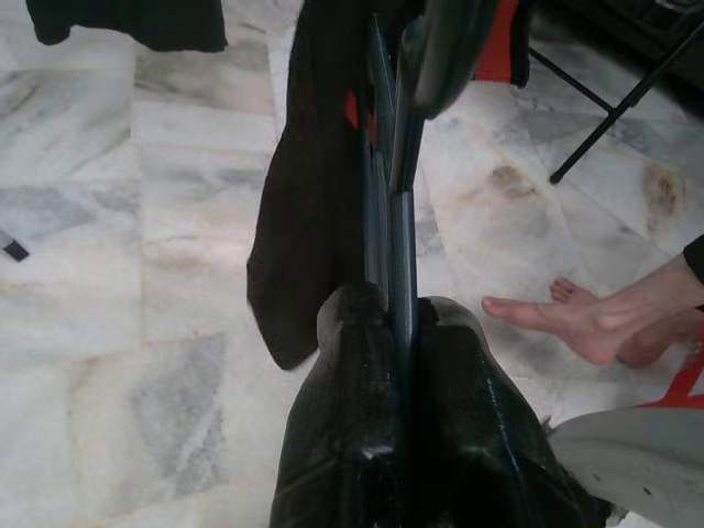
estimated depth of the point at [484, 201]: 103.7 cm
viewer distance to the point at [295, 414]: 6.7 cm
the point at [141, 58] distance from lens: 102.9 cm
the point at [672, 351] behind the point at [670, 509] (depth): 65.0 cm
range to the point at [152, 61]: 103.0 cm
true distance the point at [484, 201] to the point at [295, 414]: 103.4 cm
